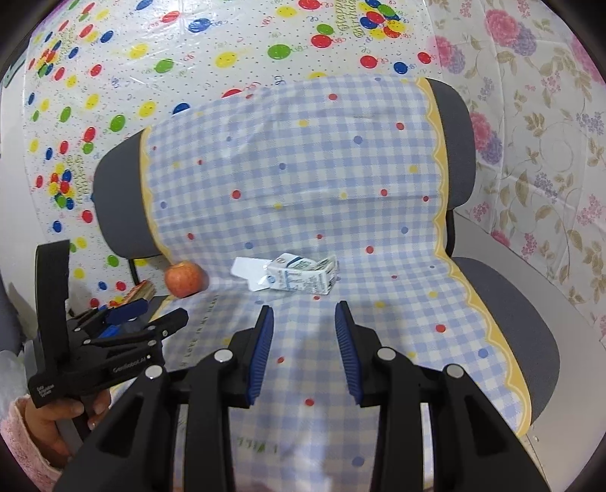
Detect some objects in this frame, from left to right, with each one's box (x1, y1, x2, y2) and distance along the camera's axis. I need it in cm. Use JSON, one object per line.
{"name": "blue checkered tablecloth", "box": [142, 75, 523, 492], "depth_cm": 36.0}
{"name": "red apple", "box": [165, 261, 209, 298], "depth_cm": 40.3}
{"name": "white paper piece", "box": [231, 257, 272, 292], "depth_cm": 40.2}

